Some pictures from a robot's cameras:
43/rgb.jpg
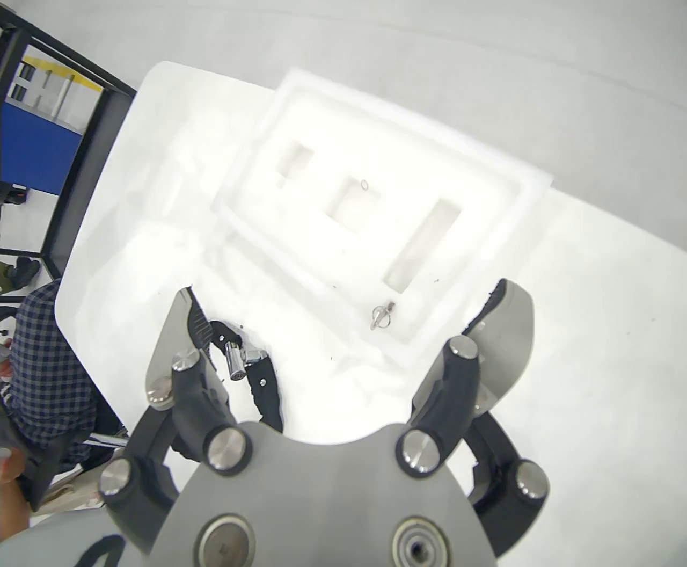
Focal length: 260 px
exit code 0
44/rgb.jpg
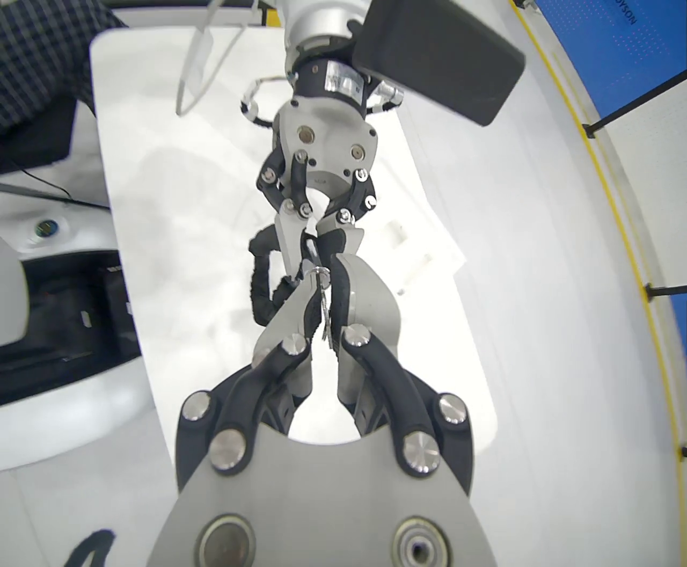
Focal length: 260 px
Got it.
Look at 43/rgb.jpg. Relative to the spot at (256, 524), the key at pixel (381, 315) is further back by 0.203 m.
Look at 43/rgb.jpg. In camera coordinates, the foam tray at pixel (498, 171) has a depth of 0.219 m.
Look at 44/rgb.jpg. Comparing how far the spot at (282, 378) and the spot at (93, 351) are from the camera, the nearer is the spot at (282, 378).
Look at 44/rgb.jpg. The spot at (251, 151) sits 0.479 m from the camera.
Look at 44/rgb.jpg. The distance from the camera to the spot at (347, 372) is 0.086 m.
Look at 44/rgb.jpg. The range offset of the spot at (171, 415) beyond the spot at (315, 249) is 0.187 m.
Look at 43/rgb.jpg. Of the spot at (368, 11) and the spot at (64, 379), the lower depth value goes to the spot at (64, 379).
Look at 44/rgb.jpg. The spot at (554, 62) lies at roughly 2.260 m from the camera.
